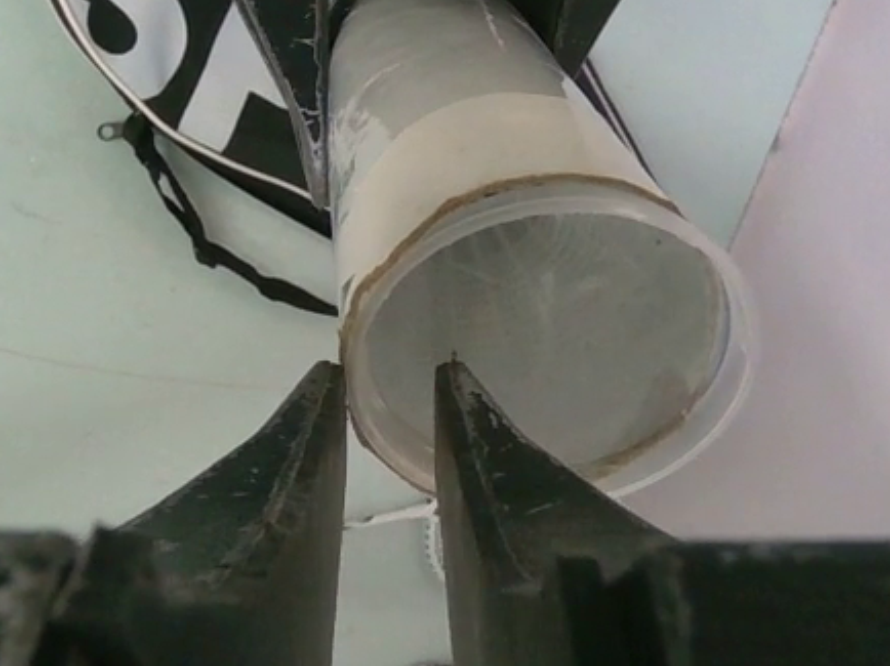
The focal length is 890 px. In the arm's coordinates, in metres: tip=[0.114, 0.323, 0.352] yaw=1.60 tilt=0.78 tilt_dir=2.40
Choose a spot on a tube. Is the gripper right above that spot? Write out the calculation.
Tube: pixel (478, 117)
Going straight down, the gripper lands at: (380, 363)
Gap right in the picture: about 0.020 m
Gap up in the picture: about 0.039 m
Picture right, in the arm's axes = (cos(yaw), sin(yaw)) = (cos(1.60), sin(1.60)) = (-0.029, 1.000)
Picture up, in the arm's axes = (-sin(yaw), cos(yaw)) = (-1.000, -0.029)
Move = gap right * picture right + gap up * picture up = 0.020 * (-0.029, 1.000) + 0.039 * (-1.000, -0.029) = (-0.040, 0.019) m
Goal = tip + move = (0.114, 0.323) + (-0.040, 0.019) = (0.074, 0.342) m
Distance to move = sqrt((-0.040)^2 + 0.019^2) = 0.044 m
Lined up (within 0.02 m)? 0.044 >= 0.02, so no
